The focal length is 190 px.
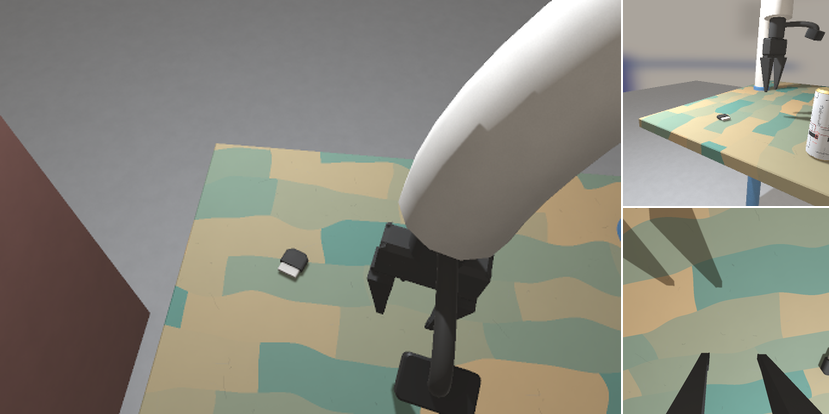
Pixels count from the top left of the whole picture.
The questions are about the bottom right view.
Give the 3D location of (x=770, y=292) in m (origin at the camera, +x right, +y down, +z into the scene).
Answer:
(0.055, -0.023, 0.239)

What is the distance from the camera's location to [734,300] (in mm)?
241

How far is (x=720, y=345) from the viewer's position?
0.26 metres

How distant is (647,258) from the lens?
0.22m

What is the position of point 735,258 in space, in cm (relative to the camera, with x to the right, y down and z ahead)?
(1.1, -6.3, 22.3)

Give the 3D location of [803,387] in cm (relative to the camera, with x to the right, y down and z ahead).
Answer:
(11.9, 11.8, 29.3)

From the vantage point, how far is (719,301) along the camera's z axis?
24.1cm

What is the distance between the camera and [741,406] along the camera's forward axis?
304 millimetres

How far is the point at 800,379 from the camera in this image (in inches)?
11.31

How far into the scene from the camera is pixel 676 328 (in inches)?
9.98

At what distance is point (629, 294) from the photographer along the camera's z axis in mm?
235

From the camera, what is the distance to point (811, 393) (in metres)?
0.30

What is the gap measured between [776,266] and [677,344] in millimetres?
166
